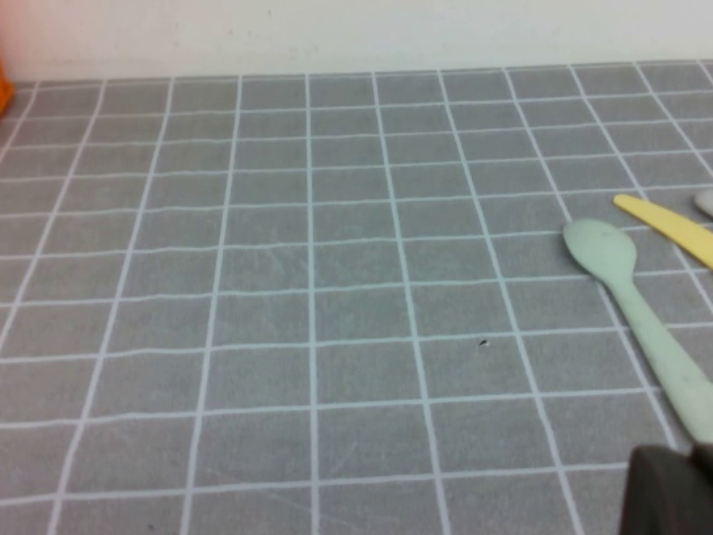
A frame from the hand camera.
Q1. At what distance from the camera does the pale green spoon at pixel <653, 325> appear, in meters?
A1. Its depth is about 0.391 meters.

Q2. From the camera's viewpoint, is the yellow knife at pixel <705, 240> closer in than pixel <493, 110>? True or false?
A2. True.

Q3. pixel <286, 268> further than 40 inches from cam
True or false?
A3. False.

